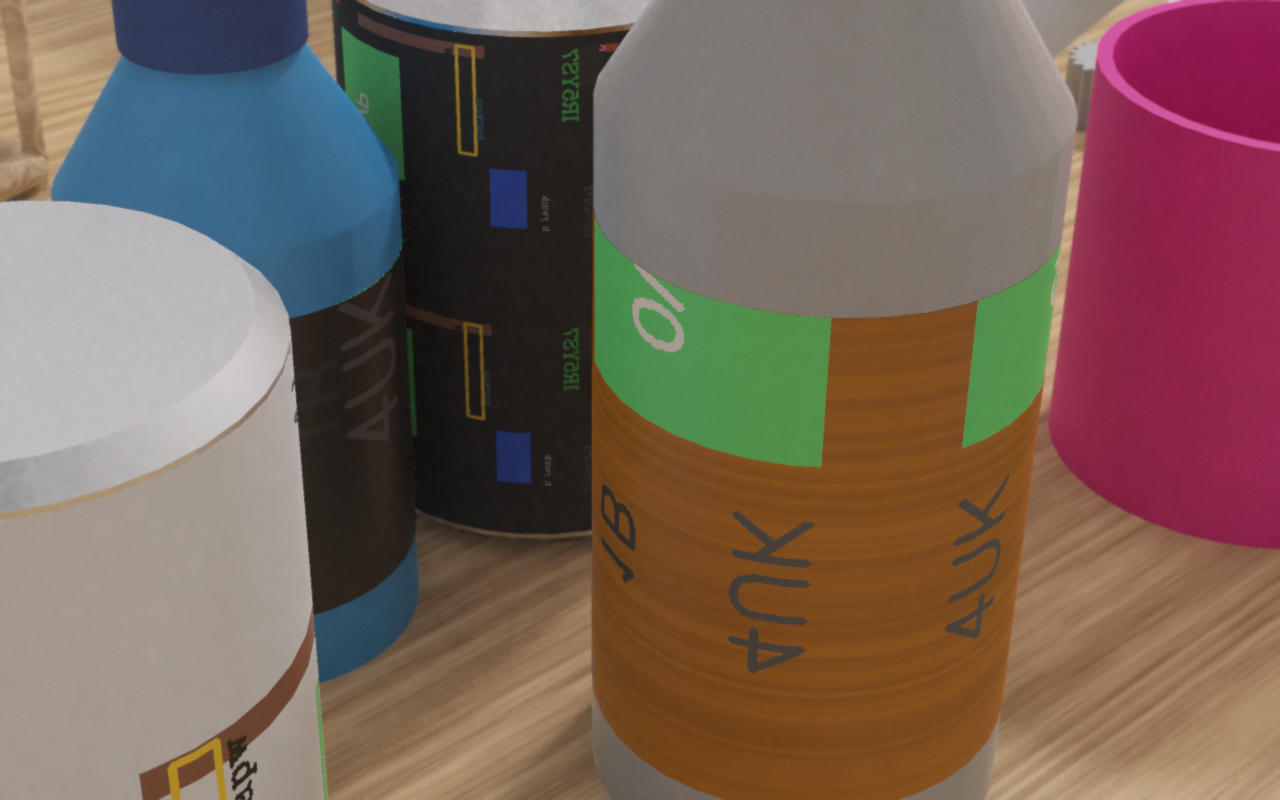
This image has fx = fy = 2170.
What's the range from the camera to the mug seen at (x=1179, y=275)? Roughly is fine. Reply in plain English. Its depth is about 0.40 m.
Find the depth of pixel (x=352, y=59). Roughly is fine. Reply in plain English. Pixel (x=352, y=59) sits about 0.38 m away.
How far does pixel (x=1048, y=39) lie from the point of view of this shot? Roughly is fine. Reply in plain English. Pixel (x=1048, y=39) sits about 0.62 m away.
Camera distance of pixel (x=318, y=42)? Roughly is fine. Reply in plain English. Roughly 0.63 m from the viewpoint.
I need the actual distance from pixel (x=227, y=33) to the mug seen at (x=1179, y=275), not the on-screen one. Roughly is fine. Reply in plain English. Best guess: 0.18 m.
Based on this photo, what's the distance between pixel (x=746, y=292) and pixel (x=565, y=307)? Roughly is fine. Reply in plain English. I get 0.10 m.
